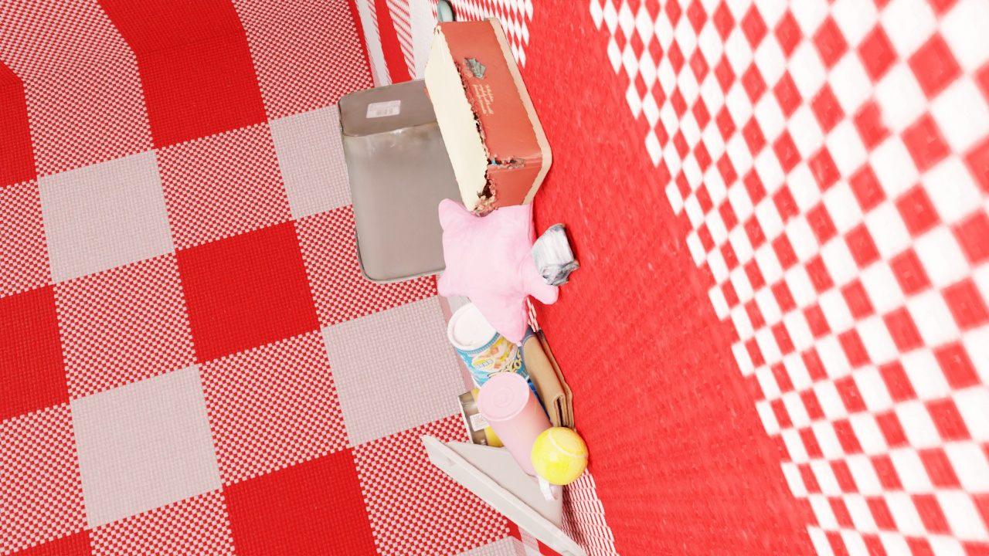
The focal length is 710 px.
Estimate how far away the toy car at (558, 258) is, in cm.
64.5
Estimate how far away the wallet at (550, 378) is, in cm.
86.1
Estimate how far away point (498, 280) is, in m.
0.745
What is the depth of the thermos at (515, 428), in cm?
87.8
